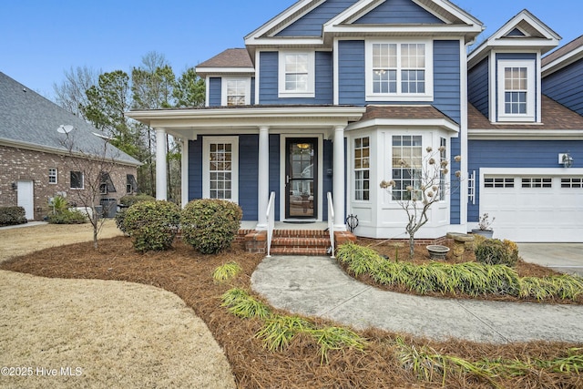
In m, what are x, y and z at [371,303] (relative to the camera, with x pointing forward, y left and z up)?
(3.46, -1.01, -1.39)

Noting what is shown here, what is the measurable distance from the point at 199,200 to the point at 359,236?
402cm

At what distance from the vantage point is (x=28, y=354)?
2.40m

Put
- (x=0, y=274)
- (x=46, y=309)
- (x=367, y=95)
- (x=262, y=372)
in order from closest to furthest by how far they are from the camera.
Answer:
(x=262, y=372) → (x=46, y=309) → (x=0, y=274) → (x=367, y=95)

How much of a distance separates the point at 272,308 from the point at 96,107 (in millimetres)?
24426

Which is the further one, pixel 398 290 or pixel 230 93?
pixel 230 93

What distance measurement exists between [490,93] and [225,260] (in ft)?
28.7

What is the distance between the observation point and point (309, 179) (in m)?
8.05

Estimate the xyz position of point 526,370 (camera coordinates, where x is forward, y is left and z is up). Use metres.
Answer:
(2.08, -1.79, -1.35)

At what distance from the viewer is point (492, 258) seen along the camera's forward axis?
4590mm

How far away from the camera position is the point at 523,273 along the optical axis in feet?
14.7

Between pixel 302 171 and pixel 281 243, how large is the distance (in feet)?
8.90

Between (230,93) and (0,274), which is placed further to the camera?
(230,93)

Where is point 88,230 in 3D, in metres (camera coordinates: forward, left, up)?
(9.82, 7.31, -1.28)

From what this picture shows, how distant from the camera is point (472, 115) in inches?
325

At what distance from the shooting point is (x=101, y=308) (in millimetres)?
3283

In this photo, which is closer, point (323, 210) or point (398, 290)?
point (398, 290)

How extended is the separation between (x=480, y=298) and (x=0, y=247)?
10025mm

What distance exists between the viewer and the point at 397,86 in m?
7.35

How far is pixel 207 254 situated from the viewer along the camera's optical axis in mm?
5473

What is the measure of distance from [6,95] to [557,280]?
20797 millimetres

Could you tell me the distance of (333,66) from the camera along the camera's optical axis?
24.8 feet

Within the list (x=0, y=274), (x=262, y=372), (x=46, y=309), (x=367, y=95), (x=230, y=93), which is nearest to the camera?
(x=262, y=372)
